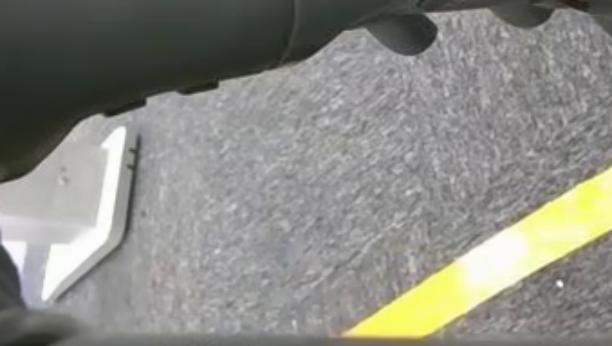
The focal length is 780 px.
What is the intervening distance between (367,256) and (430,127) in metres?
0.18

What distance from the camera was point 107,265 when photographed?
154.6 cm

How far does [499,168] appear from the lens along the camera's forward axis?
2.814 feet

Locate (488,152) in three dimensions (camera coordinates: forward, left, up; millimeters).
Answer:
(873, -208, 23)

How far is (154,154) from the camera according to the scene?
150.2 centimetres

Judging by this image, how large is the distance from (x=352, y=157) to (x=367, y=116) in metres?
0.06

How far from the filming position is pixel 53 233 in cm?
167.7

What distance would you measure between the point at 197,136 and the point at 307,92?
0.963 feet

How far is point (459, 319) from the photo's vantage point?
86.2cm

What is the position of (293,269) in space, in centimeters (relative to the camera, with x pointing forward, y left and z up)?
(111.3, 1.2, -13.0)

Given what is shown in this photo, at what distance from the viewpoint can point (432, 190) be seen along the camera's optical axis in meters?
0.93

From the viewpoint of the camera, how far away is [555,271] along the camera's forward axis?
0.77 m

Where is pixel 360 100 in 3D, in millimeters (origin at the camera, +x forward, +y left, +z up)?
(1068, -76, 101)

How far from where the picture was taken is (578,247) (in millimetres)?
757

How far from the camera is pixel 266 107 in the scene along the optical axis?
4.083ft
